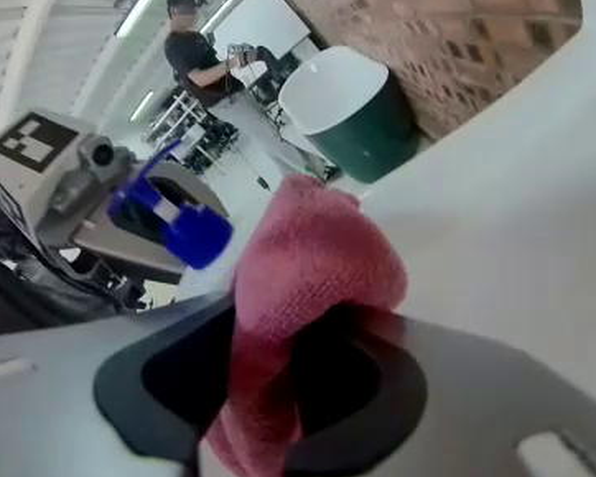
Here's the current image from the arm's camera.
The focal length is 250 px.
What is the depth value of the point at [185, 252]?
Close to 11.4 centimetres.
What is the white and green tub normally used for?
Bathing
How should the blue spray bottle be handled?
Grip it firmly around the body and keep it upright, without squeezing the trigger by accident.
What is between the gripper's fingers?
It is a pinkish-red cloth.
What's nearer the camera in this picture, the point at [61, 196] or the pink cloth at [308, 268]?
It's the pink cloth at [308, 268].
